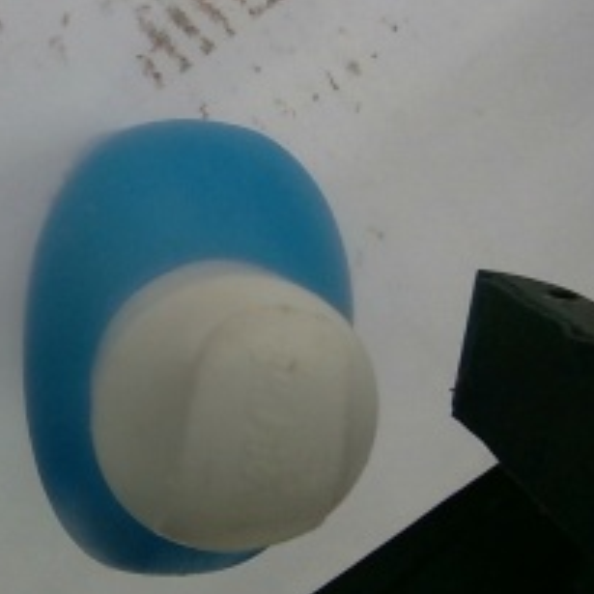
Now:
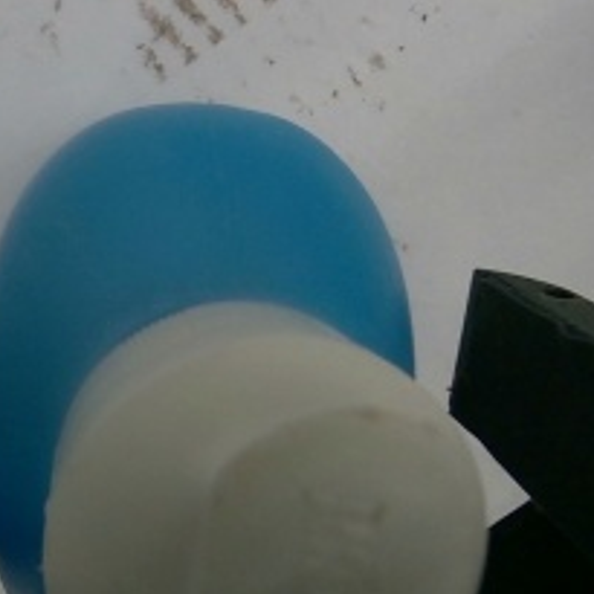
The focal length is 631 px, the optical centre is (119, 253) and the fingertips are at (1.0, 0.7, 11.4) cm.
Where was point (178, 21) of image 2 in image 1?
[173, 34]
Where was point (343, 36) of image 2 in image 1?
[322, 45]
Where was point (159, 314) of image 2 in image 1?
[165, 269]
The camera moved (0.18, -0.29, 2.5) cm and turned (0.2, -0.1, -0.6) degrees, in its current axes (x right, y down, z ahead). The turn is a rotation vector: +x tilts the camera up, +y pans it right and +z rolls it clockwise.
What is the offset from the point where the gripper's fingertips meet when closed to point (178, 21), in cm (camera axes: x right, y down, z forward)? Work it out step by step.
In image 1: (173, 34)
Lens distortion: small
Without the rotation = (173, 34) rotated by (-0.2, 0.1, 0.6) degrees = (176, 37)
Parallax in y = 37 - 21 = 16 px
Pixels from centre = 37 - 253 = -216 px
Depth = (focal length × move down - pixels from centre × move ahead) / parallax = (631 × (-0.29) - (-216) × 2.5) / 16 = (-182.99 - (-540)) / 16 = 357.01 / 16 = 22.3 cm
Right of the camera = (x - centre x) × depth / focal length = (178 - 119) × 22.3 / 631 = 2.1 cm
Down from the camera = (y - centre y) × depth / focal length = (21 - 253) × 22.3 / 631 = -8.2 cm
From the fingertips = (right, down, depth) - fingertips = (2.1, -8.2, 22.3) - (1.0, 0.7, 11.4) = (1.1, -8.9, 10.9) cm
If I closed now, would that point be between the fingertips? no
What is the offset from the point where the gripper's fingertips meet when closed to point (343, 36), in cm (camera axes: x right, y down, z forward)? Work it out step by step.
In image 1: (322, 45)
Lens distortion: small
Without the rotation = (322, 45) rotated by (-0.2, 0.1, 0.6) degrees = (325, 49)
Parallax in x = 325 - 343 = -18 px
Pixels from centre = 325 - 119 = 206 px
Depth = (focal length × move right - pixels from centre × move ahead) / parallax = (631 × 0.18 - 206 × 2.5) / (-18) = (113.58 - 515) / (-18) = -401.42 / (-18) = 22.3 cm
Right of the camera = (x - centre x) × depth / focal length = (343 - 119) × 22.3 / 631 = 7.9 cm
Down from the camera = (y - centre y) × depth / focal length = (36 - 253) × 22.3 / 631 = -7.7 cm
From the fingertips = (right, down, depth) - fingertips = (7.9, -7.7, 22.3) - (1.0, 0.7, 11.4) = (6.9, -8.4, 10.9) cm
If I closed now, would that point be between the fingertips? no
